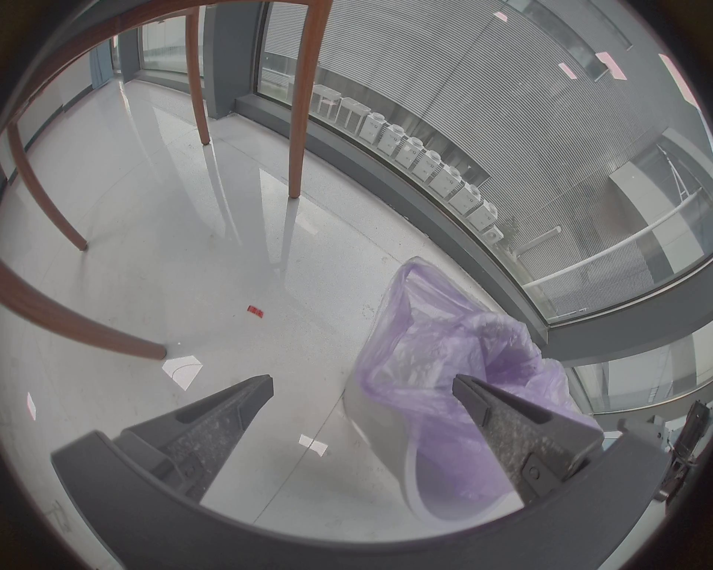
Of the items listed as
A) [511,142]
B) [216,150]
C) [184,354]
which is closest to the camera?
[184,354]

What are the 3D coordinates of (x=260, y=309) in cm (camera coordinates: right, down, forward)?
(-16.9, 4.2, 31.9)

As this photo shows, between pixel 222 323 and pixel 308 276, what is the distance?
0.583ft

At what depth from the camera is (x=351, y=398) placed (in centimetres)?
32.0

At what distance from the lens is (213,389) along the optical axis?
0.816ft

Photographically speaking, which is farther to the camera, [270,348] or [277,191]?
[277,191]

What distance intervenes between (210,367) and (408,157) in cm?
65.6

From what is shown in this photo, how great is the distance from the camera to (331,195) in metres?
0.456

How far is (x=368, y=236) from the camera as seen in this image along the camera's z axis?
0.450 m

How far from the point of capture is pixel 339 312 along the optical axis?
367 millimetres

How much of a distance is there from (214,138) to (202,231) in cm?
34.5

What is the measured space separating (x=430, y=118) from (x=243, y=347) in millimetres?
659

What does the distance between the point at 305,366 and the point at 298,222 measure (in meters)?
0.293

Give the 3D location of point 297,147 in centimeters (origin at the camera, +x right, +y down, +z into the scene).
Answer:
(-10.5, -24.6, 29.0)

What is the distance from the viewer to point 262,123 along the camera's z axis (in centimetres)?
46.0

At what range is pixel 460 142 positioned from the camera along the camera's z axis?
384 millimetres

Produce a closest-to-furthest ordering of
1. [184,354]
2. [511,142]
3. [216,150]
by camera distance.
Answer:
[184,354]
[511,142]
[216,150]

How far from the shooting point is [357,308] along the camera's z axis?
0.382m

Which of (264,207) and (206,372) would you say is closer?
(206,372)

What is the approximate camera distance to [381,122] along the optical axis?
0.432 metres

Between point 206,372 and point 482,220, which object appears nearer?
point 206,372

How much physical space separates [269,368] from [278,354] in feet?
0.094

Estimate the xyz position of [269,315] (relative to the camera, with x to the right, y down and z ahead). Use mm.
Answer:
(-153, 54, 321)
